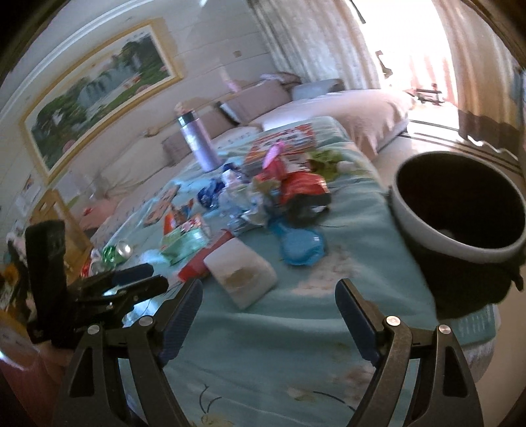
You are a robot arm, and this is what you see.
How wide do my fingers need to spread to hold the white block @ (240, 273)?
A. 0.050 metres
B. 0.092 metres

A

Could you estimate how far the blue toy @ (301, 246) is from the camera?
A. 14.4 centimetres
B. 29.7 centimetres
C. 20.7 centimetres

C

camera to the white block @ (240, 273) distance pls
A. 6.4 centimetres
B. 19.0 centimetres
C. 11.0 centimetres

B

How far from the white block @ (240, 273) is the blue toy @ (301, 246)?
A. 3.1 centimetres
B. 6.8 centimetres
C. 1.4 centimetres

B

